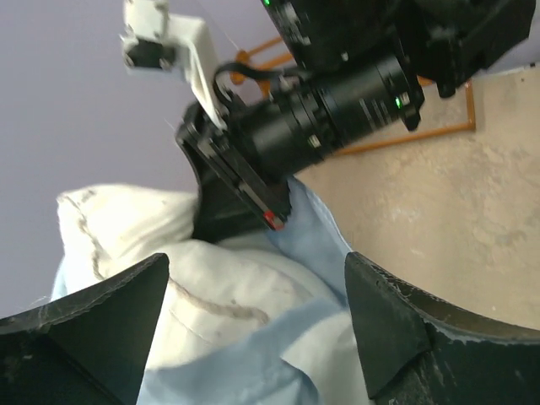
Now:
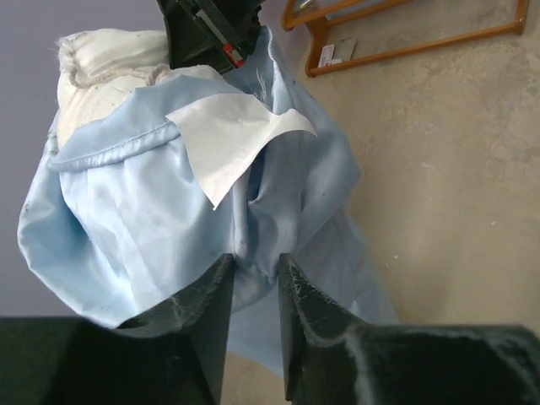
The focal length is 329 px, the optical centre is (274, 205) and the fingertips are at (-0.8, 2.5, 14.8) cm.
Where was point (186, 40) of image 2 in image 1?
[218, 202]
